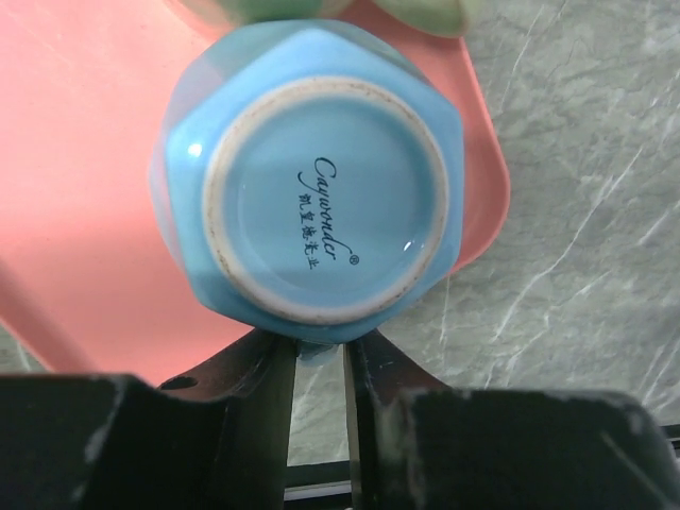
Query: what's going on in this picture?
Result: a black gripper is holding a light blue ceramic cup or bowl with its base facing the camera, over a pink tray on a grey marbled surface.
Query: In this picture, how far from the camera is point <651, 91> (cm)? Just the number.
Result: 21.4
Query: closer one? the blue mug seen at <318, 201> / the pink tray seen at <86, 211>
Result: blue mug
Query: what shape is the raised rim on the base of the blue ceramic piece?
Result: it's a round ring.
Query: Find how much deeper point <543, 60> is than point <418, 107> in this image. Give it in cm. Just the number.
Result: 10.7
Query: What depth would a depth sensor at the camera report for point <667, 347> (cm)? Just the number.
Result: 28.0
